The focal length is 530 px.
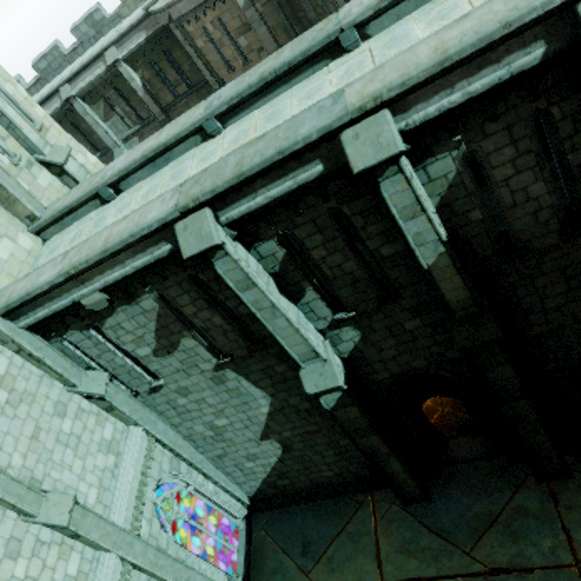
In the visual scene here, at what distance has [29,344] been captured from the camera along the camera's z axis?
11.5 metres

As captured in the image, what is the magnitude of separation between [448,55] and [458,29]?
0.53m

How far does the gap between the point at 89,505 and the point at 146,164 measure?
316 inches

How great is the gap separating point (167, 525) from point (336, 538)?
4701mm

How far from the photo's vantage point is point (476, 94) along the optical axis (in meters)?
8.01

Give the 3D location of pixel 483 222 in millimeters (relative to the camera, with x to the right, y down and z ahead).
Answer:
(3171, -1158, 9907)

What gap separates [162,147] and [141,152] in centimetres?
63

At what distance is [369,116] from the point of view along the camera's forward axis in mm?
8082

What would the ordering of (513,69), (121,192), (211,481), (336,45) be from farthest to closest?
(211,481)
(121,192)
(336,45)
(513,69)

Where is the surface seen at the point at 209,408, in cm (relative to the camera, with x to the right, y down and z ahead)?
(-221, 309, 1387)

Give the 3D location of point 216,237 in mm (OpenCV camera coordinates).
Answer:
(-1320, -898, 8999)

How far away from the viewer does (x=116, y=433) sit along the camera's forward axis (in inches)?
518

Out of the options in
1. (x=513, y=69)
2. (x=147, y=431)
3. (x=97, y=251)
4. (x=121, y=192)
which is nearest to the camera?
(x=513, y=69)

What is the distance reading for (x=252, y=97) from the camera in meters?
11.2

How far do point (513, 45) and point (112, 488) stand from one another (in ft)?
38.5

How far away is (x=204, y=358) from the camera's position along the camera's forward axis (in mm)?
12531

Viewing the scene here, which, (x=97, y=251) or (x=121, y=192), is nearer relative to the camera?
(x=97, y=251)

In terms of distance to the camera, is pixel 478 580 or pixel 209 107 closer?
pixel 209 107

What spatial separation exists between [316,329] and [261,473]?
622 centimetres

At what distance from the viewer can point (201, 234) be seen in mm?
9108

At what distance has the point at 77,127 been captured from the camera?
3080cm

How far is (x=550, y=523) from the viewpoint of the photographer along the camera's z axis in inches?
518

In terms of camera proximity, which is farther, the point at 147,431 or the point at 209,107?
the point at 147,431
